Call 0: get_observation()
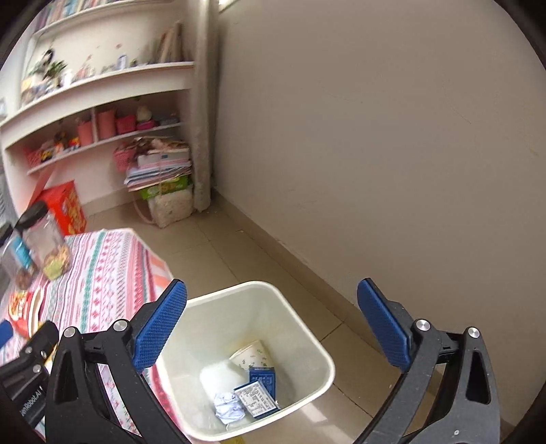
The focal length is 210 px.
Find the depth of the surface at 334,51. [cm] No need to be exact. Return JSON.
{"estimate_cm": 35}
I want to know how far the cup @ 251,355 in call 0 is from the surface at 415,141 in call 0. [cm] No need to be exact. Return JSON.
{"estimate_cm": 55}
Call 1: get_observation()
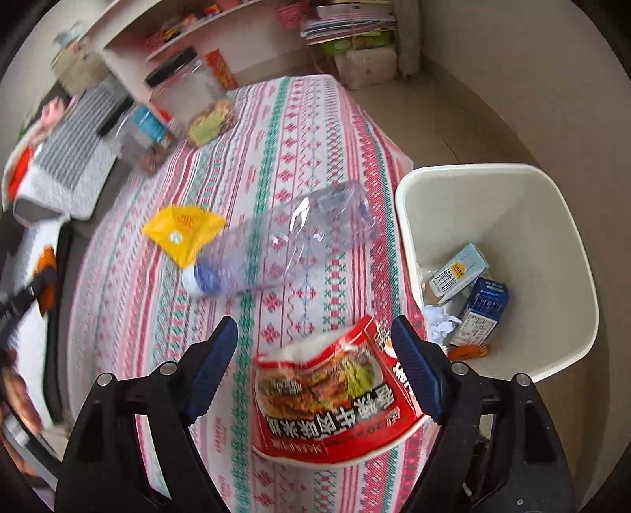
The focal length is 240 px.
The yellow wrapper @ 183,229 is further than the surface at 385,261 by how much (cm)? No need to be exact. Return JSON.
{"estimate_cm": 8}
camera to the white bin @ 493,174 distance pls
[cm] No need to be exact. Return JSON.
{"estimate_cm": 21}
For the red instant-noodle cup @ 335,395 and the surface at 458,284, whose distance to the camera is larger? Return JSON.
{"estimate": "surface at 458,284"}
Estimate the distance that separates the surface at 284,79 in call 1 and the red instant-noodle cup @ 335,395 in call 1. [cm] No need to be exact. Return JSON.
{"estimate_cm": 50}
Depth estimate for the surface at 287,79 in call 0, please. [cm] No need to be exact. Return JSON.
{"estimate_cm": 50}
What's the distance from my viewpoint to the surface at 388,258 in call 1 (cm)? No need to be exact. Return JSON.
{"estimate_cm": 19}
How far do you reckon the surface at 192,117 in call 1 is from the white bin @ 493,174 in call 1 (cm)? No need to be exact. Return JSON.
{"estimate_cm": 43}
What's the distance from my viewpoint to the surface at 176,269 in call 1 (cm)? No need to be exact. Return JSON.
{"estimate_cm": 26}
